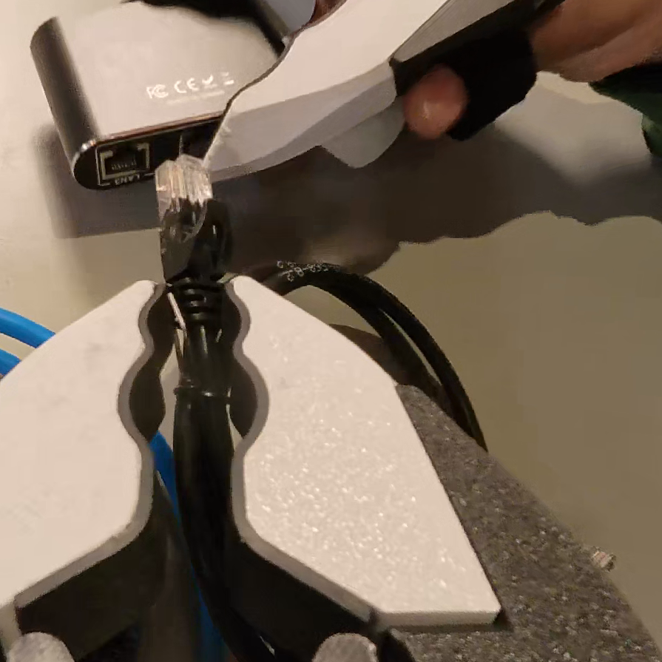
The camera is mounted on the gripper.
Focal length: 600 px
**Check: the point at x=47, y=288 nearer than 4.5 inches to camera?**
no

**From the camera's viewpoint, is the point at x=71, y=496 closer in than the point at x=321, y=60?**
yes

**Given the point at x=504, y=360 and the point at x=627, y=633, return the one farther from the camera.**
the point at x=504, y=360

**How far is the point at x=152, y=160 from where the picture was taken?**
about 6.6 inches

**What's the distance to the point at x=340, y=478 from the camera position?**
about 3.2 inches

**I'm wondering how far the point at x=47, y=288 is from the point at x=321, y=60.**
about 3.9 inches

